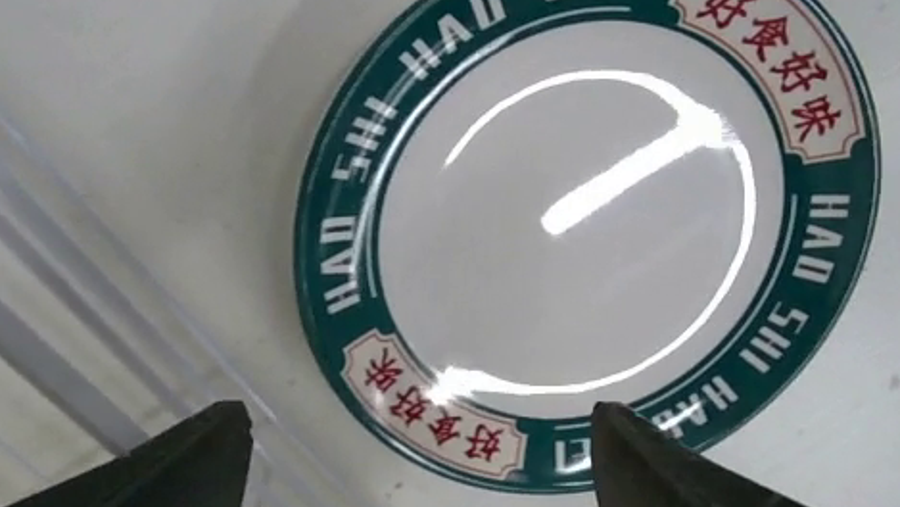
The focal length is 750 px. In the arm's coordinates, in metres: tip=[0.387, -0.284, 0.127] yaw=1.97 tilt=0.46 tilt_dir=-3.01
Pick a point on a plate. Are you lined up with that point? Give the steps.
Plate: pixel (593, 179)
Where the gripper would land: (386, 266)
Gap right in the image ≈ 0.065 m
Gap up in the image ≈ 0.023 m
Image right, in the arm's axes = (cos(yaw), sin(yaw)) = (cos(1.97), sin(1.97)) = (-0.389, 0.921)
Image up, in the arm's axes = (-sin(yaw), cos(yaw)) = (-0.921, -0.389)
Move = gap right × image right + gap up × image up = 0.065 × (-0.389, 0.921) + 0.023 × (-0.921, -0.389) = (-0.046, 0.051) m
Goal = tip + move = (0.387, -0.284) + (-0.046, 0.051) = (0.341, -0.233) m
Distance to move = √((-0.046)² + 0.051²) = 0.069 m
Lined up (within 0.02 m)? 0.069 ≥ 0.02, so no
